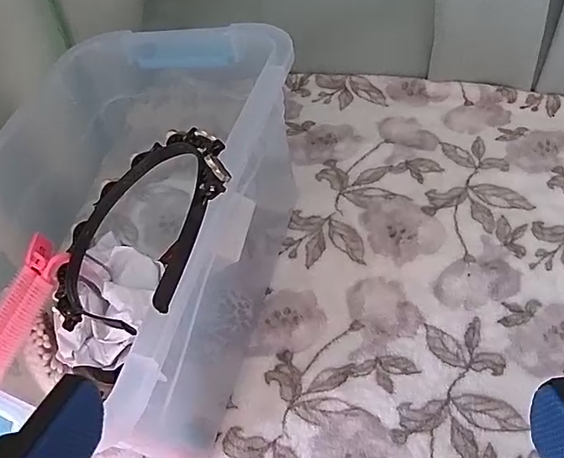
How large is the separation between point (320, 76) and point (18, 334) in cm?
40.0

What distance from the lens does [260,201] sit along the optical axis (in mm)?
365

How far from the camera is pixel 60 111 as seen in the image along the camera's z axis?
393mm

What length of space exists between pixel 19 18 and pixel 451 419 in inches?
19.39

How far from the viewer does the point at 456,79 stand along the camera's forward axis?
0.486 meters

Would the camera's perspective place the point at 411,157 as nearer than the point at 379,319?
No

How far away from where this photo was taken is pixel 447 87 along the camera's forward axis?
493mm

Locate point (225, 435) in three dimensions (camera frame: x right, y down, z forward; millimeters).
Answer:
(-41, 147, 345)

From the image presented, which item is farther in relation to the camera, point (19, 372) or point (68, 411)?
point (19, 372)

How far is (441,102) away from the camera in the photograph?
498 mm

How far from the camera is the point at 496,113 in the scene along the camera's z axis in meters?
0.478

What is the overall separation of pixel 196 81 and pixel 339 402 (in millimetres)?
269

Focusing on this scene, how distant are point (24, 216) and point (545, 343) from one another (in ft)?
1.341

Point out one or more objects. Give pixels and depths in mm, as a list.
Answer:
- floral blanket (471,291): 372 mm
- bin (1,173): 344 mm

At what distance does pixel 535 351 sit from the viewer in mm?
333

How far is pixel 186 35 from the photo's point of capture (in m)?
0.369

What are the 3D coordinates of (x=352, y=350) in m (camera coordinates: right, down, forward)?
(0.051, 0.089, 0.365)

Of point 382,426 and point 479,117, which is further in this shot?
point 479,117
